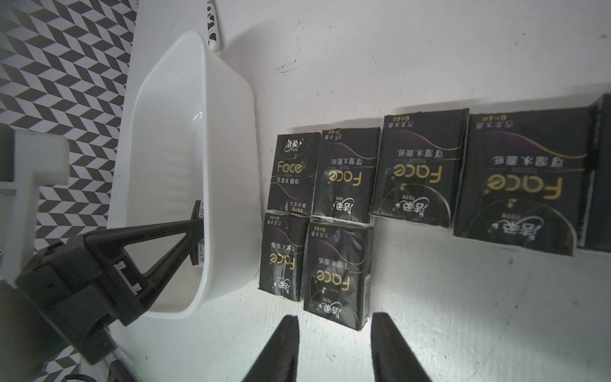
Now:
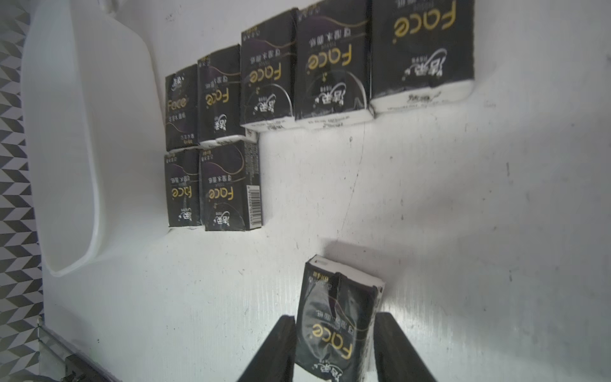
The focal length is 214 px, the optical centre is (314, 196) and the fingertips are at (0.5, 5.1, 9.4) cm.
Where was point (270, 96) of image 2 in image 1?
[420, 197]
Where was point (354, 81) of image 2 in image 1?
[562, 221]
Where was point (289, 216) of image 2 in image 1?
[406, 320]
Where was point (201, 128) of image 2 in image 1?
[316, 201]
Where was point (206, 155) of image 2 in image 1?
[319, 231]
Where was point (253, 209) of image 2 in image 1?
[366, 304]
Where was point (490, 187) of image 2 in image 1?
out of view
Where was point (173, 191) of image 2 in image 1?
[272, 256]
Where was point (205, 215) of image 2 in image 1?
[305, 293]
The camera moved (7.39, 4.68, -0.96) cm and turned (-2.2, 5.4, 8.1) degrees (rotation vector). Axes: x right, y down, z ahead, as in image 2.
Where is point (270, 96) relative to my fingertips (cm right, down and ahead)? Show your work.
Same point in image 1: (420, 197)
Lens distortion: small
With the camera's turn undone = (420, 197) rotated by (2.2, -5.4, -8.1) degrees = (395, 176)
Shift in x = 395 − 270 = 125 px
Pixels from centre = 395 − 314 = 81 px
Depth = (focal length × move right − pixels from centre × move ahead) / shift = (214 × 7.39 − 81 × (-0.96)) / 125 = (1581.46 − (-77.76)) / 125 = 1659.22 / 125 = 13.3 cm
Right of the camera ≈ -2.8 cm
Down from the camera ≈ -5.9 cm
Offset = (right, down, depth) − fingertips = (-2.8, -5.9, 13.3) − (0.5, 5.1, 9.4) = (-3.3, -11.0, 3.9) cm
If I closed now, would that point be between the fingertips? no
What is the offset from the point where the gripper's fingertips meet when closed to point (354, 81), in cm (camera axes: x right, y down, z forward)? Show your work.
Same point in image 1: (562, 221)
Lens distortion: small
With the camera's turn undone = (562, 221) rotated by (2.2, -5.4, -8.1) degrees = (520, 180)
Shift in x = 520 − 354 = 166 px
Pixels from centre = 520 − 314 = 206 px
Depth = (focal length × move right − pixels from centre × move ahead) / shift = (214 × 7.39 − 206 × (-0.96)) / 166 = (1581.46 − (-197.76)) / 166 = 1779.22 / 166 = 10.7 cm
Right of the camera ≈ 1.9 cm
Down from the camera ≈ -5.4 cm
Offset = (right, down, depth) − fingertips = (1.9, -5.4, 10.7) − (0.5, 5.1, 9.4) = (1.4, -10.5, 1.3) cm
If I closed now, would that point be between the fingertips? no
